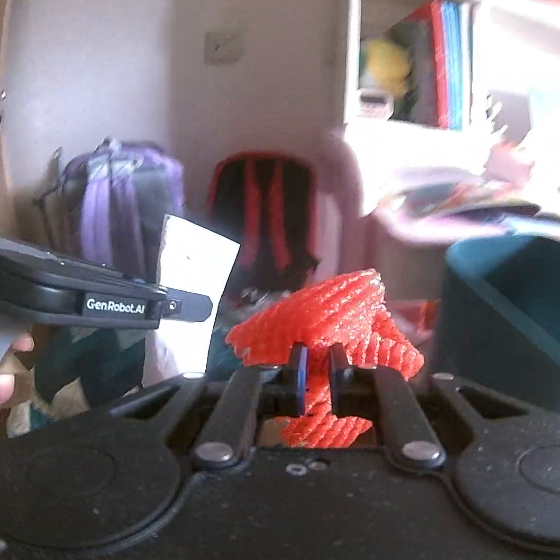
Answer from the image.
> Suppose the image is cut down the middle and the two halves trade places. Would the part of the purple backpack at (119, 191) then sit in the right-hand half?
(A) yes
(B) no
(A)
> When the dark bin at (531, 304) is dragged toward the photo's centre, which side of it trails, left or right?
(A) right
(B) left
(A)
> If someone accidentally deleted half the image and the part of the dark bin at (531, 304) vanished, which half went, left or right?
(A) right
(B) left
(A)
